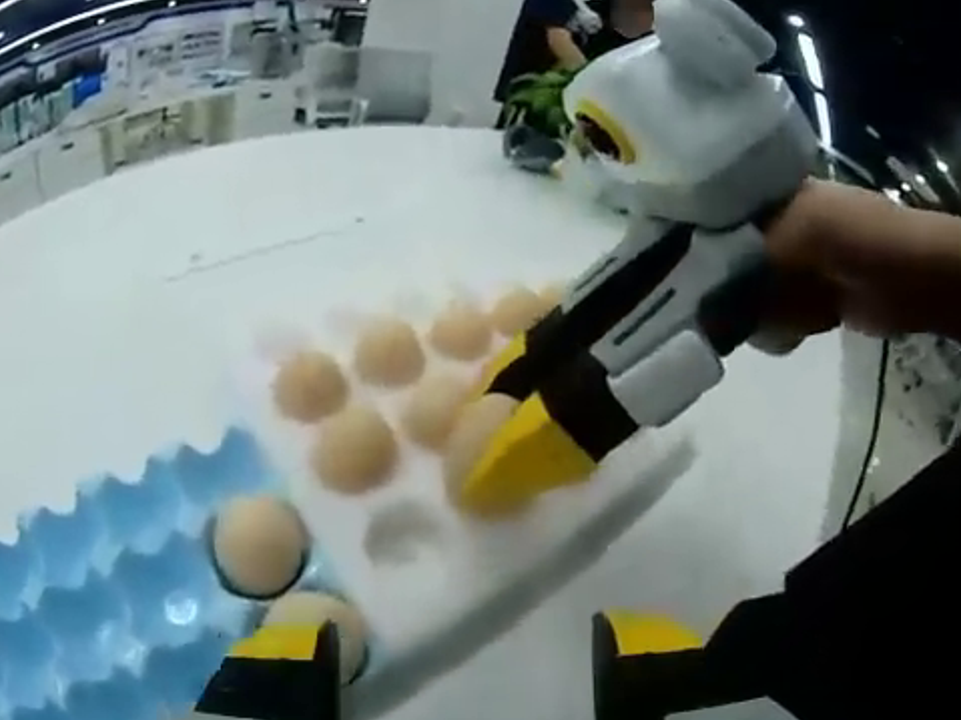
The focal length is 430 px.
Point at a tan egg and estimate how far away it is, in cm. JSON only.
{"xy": [354, 454], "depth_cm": 19.6}
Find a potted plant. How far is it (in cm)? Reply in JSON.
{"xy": [536, 123], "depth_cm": 73.6}
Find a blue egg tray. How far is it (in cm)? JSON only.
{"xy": [127, 628], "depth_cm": 12.3}
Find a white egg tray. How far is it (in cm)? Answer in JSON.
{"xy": [438, 578], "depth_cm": 17.5}
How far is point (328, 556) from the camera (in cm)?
17.0
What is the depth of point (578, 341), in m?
0.176
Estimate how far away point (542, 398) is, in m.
0.138
